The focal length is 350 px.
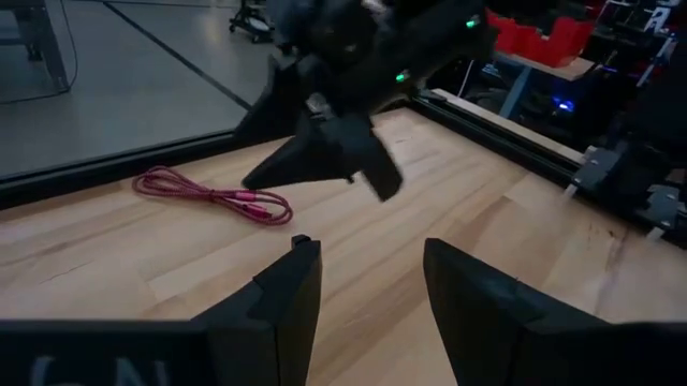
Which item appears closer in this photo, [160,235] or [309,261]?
[309,261]

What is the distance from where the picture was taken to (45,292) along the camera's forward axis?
232mm

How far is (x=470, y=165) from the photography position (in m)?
0.51

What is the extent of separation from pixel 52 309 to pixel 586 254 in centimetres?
49.0

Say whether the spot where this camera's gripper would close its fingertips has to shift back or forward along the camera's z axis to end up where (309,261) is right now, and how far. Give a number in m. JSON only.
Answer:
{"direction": "back", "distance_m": 0.024}

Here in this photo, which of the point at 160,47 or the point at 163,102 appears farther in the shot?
the point at 160,47

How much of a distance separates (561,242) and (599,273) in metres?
0.05

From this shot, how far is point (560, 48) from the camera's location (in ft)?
5.58

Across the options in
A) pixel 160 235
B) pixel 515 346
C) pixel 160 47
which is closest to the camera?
pixel 515 346

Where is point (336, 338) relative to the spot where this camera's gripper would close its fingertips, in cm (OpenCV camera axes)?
(-1.7, 8.2, 13.8)

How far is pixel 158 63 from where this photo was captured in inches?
109.26

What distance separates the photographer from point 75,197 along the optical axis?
30.6 centimetres

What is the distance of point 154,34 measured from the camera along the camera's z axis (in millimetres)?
3303

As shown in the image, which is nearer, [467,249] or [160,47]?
[467,249]

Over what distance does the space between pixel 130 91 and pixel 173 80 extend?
338 millimetres

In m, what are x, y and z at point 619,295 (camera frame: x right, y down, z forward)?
(0.273, 0.098, 0.343)

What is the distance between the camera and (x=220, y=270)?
27.4 cm

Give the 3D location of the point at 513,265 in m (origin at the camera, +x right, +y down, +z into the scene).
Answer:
(0.168, 0.069, 0.348)

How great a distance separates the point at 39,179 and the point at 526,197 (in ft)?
1.75

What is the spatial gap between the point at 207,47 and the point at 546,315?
3.79 m

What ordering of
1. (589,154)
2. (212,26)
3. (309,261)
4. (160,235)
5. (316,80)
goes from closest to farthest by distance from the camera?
(309,261) < (316,80) < (160,235) < (589,154) < (212,26)

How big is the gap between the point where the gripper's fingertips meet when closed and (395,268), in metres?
0.21

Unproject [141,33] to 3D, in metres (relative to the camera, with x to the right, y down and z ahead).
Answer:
(-1.940, -1.546, 3.256)

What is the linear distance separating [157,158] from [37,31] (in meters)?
2.71

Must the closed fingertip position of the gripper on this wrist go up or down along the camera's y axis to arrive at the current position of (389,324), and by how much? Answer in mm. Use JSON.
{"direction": "down", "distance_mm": 78}

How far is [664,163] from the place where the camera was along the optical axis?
43.1 cm

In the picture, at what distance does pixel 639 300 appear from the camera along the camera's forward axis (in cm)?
34.2
